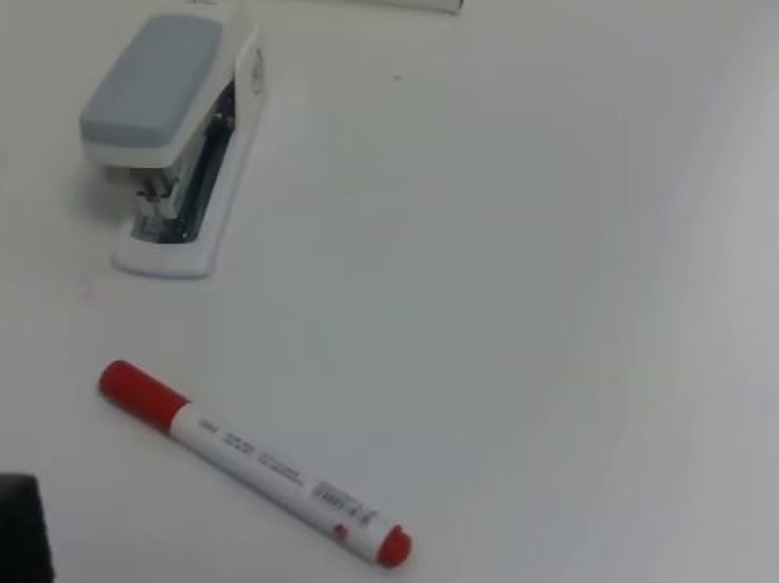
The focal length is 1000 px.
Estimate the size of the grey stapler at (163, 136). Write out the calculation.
True size ~ 12.8 cm
Opposite edges: (122, 267), (206, 1)
Size in pixels = sqrt((206 - 122)**2 + (267 - 1)**2) = 279 px
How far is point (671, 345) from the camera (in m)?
0.42
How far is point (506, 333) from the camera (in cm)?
42.4
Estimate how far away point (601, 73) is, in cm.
52.5
